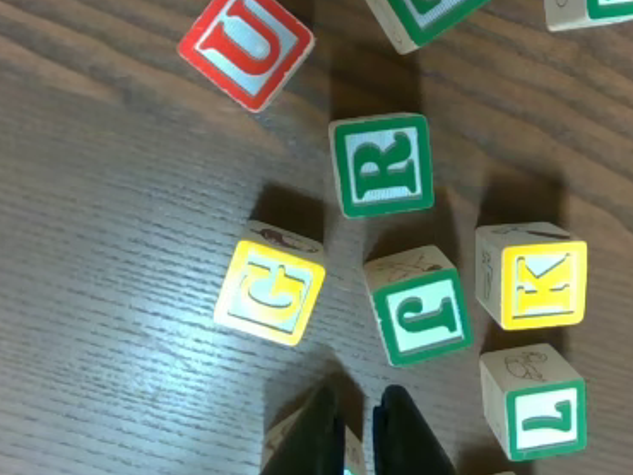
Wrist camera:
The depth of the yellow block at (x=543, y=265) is 18.7 centimetres.
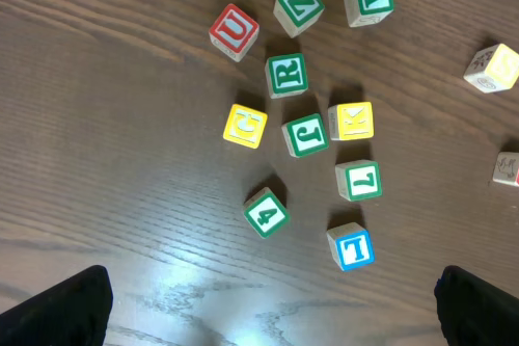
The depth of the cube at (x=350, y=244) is 29.2 centimetres.
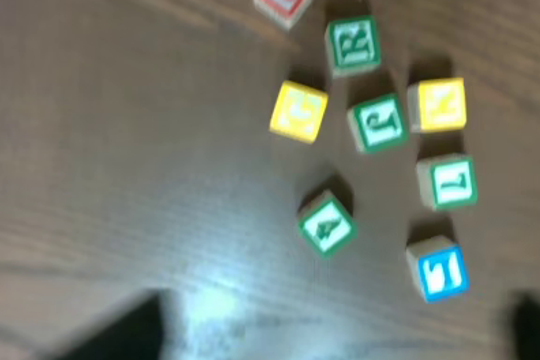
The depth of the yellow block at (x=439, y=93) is 28.6 centimetres.
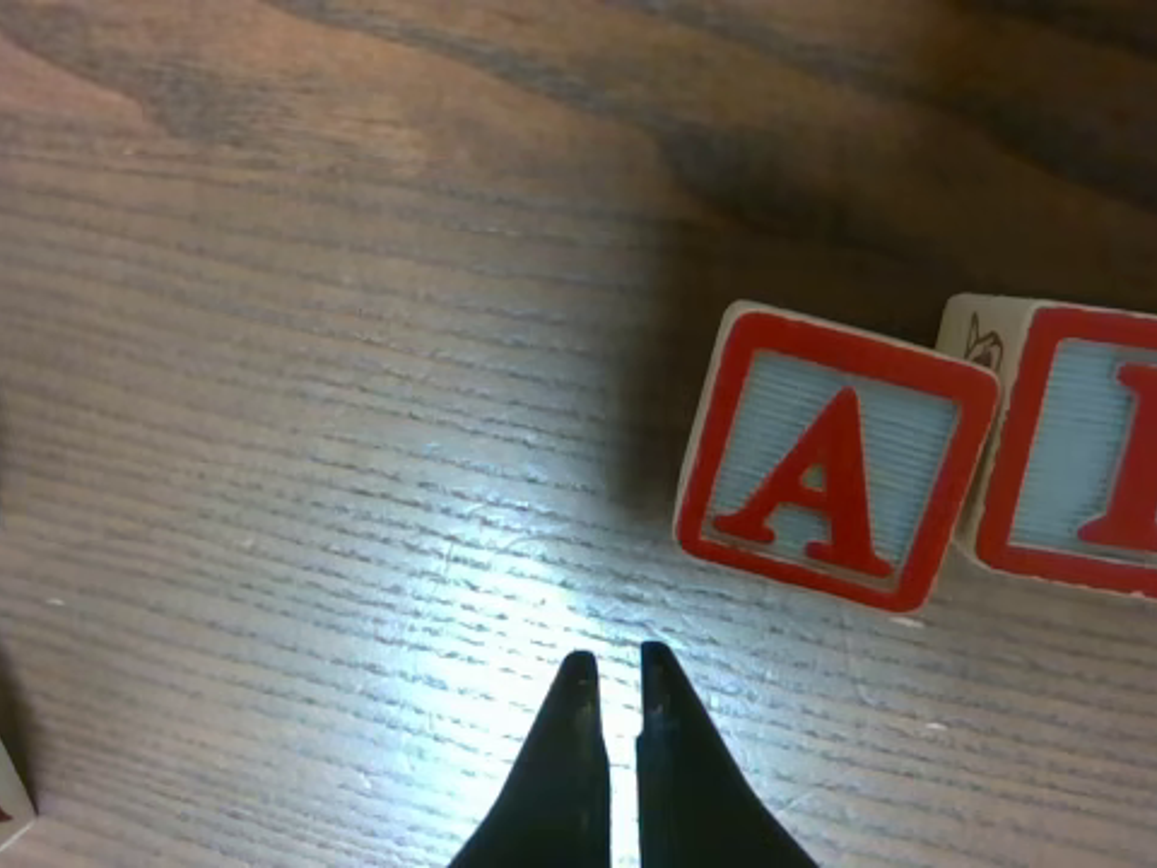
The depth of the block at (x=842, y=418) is 8.4 centimetres.
